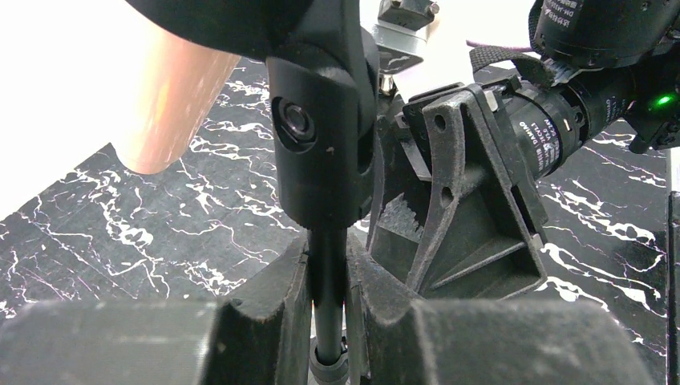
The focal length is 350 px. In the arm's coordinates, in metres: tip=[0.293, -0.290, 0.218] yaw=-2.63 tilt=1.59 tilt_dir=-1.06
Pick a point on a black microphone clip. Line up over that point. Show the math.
Black microphone clip: at (321, 128)
Spot straight below the gripper: (342, 366)
Gap right in the image ≈ 0.003 m
Gap up in the image ≈ -0.023 m (measured parallel to the ground, though from here the point appears above the landing spot)
Image right, in the arm's axes = (cos(yaw), sin(yaw)) = (cos(-2.63), sin(-2.63)) = (-0.872, -0.490)
Image up, in the arm's axes = (-sin(yaw), cos(yaw)) = (0.490, -0.872)
Move = gap right * image right + gap up * image up = 0.003 * (-0.872, -0.490) + (-0.023) * (0.490, -0.872) = (-0.014, 0.019) m
New position = tip + move = (0.293, -0.290) + (-0.014, 0.019) = (0.279, -0.271) m
Distance to move = sqrt((-0.014)^2 + 0.019^2) = 0.024 m
Lined up before moving (within 0.02 m)? 0.024 >= 0.02, so no
